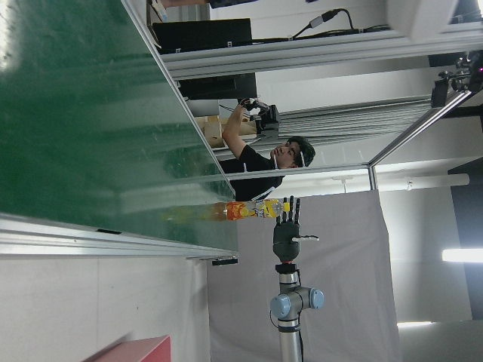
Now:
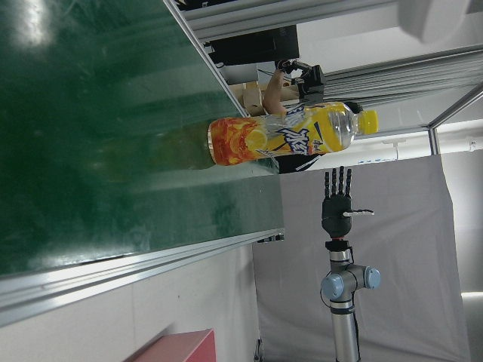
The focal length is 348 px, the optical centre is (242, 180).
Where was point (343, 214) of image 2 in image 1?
[292, 239]
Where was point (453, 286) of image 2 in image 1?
[390, 311]
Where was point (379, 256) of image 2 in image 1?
[325, 281]
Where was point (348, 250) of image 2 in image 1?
[295, 273]
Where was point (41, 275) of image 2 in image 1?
[79, 229]
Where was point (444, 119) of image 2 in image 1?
[381, 158]
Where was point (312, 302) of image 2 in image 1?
[262, 325]
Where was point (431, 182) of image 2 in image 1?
[370, 214]
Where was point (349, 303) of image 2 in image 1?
[295, 322]
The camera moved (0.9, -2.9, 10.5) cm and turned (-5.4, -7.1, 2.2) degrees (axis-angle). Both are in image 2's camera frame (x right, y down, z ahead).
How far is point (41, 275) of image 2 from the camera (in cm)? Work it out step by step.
Match in image 1: (79, 229)
Lens distortion: small
With the camera's turn undone = (79, 229) rotated by (5.4, 7.1, -2.2) degrees = (131, 199)
Disparity in x = 131 - 41 = 90 px
Pixels from centre = 131 - 242 = -111 px
Depth = (focal length * move right - pixels from centre * move ahead) / disparity = (348 * 0.9 - (-111) * 10.5) / 90 = (313.2 - (-1165.5)) / 90 = 1478.7 / 90 = 16.4 cm
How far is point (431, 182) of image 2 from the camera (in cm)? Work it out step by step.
Match in image 1: (370, 214)
Lens distortion: small
With the camera's turn undone = (370, 214) rotated by (5.4, 7.1, -2.2) degrees = (422, 176)
Disparity in x = 422 - 431 = -9 px, too small to triangulate
Estimated depth ~ 161.0 cm
